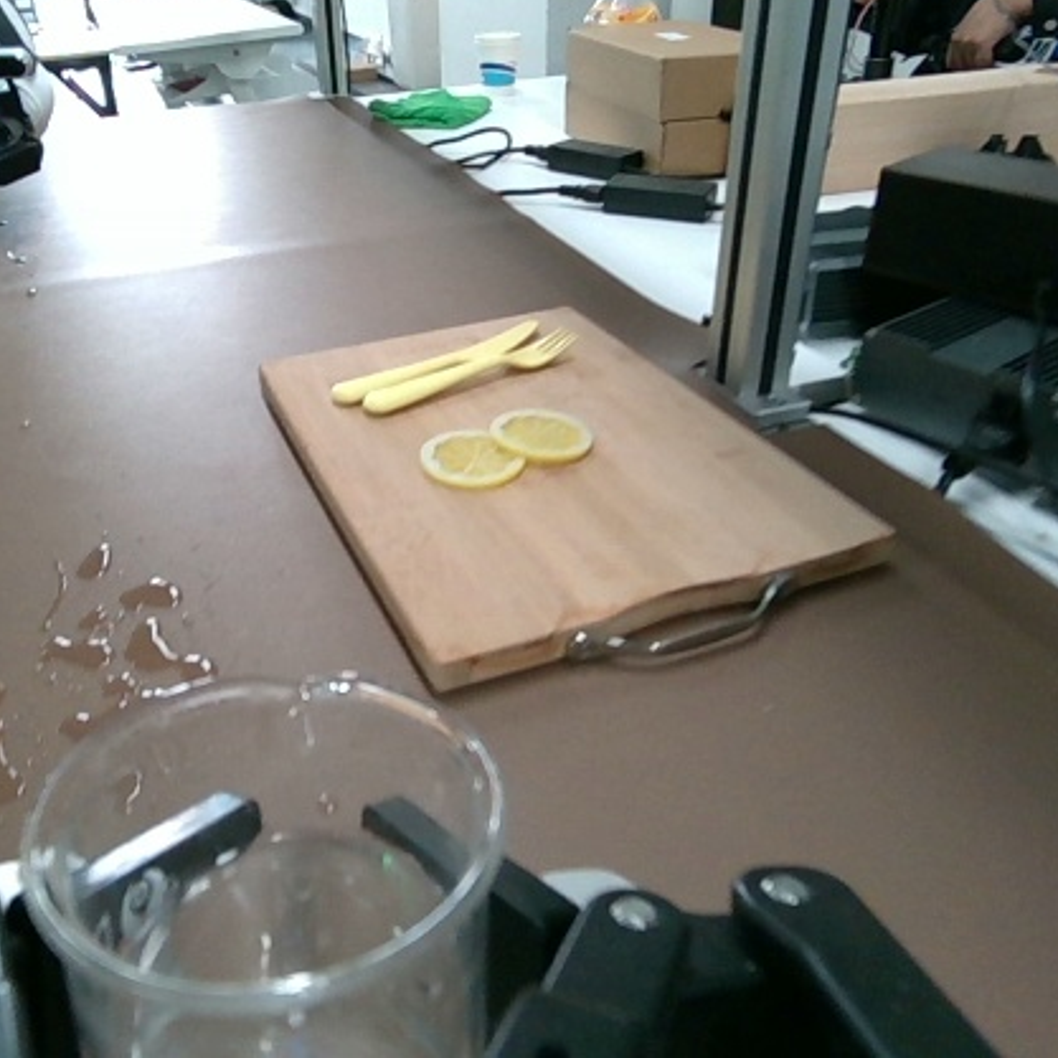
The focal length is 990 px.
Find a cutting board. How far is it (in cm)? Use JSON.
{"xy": [683, 511], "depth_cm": 49.4}
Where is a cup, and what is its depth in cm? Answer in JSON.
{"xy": [227, 891], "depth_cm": 14.0}
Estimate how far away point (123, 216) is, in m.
1.074
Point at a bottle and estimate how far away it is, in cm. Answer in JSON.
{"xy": [622, 3], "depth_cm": 131.6}
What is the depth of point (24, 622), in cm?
47.4
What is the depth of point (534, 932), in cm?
11.2
